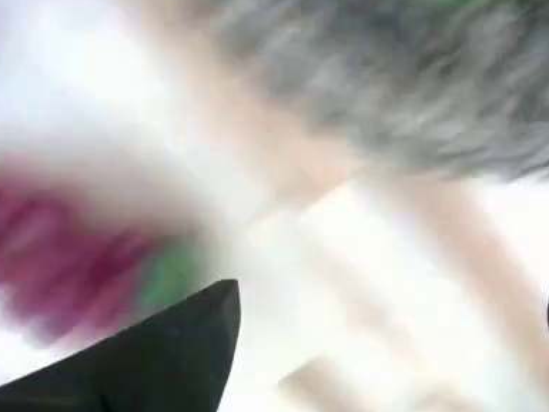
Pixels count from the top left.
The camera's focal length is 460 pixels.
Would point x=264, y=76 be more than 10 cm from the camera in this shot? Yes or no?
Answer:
Yes
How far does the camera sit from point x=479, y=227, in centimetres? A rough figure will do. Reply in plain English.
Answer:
Looking through the camera, point x=479, y=227 is about 25 cm away.
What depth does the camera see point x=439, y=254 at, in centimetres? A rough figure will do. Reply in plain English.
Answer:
Point x=439, y=254 appears at a camera distance of 26 cm.
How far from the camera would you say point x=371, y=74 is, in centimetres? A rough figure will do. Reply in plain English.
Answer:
The range from the camera to point x=371, y=74 is 23 cm.
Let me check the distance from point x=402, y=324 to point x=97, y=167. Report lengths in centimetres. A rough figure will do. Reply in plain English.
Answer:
Between point x=402, y=324 and point x=97, y=167, the distance is 19 cm.
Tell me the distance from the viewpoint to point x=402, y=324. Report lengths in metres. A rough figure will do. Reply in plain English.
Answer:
The camera is separated from point x=402, y=324 by 0.28 m.
